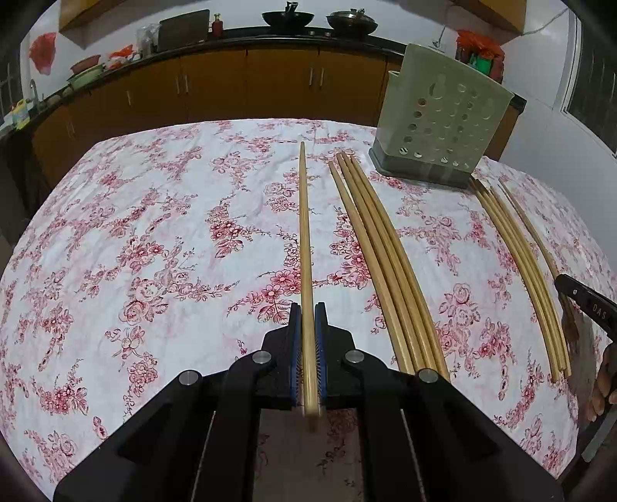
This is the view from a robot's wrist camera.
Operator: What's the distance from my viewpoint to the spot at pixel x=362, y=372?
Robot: 69 mm
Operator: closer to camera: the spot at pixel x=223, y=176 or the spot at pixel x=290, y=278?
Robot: the spot at pixel x=290, y=278
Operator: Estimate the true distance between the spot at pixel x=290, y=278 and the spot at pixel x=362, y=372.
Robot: 86 mm
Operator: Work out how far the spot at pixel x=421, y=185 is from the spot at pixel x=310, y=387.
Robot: 233 mm
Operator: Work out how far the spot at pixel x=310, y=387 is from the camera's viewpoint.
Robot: 83 mm
